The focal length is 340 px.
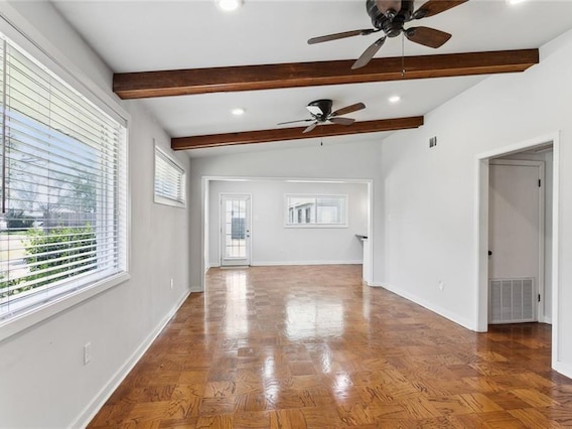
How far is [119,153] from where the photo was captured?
2.83 m

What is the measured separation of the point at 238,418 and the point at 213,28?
99.1 inches

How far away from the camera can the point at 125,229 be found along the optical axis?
2.87m

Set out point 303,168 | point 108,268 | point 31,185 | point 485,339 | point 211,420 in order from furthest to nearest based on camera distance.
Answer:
point 303,168 > point 485,339 > point 108,268 > point 211,420 > point 31,185

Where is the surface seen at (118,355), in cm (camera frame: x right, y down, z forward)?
(-132, 111, 270)

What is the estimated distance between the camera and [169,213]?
4.49 m

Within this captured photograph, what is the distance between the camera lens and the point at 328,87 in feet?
11.6

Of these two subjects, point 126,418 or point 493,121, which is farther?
point 493,121

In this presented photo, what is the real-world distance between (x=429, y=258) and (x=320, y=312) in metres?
1.75

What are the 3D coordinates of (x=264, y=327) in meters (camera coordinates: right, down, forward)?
(-0.25, 1.34, 3.99)

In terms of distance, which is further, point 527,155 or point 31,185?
point 527,155

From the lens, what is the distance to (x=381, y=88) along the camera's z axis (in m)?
3.71

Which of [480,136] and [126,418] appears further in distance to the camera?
[480,136]

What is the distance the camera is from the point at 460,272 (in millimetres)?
4069

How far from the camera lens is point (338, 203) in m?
9.40

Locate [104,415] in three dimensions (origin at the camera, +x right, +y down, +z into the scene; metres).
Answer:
(-1.19, 1.31, 2.25)

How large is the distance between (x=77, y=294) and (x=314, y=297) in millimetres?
3940

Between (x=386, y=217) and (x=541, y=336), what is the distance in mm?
3097

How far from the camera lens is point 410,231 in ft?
17.5

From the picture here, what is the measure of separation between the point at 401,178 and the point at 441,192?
1224mm

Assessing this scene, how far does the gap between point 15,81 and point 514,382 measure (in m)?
3.73

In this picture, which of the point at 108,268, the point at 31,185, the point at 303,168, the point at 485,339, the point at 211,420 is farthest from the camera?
the point at 303,168

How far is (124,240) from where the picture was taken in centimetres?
286
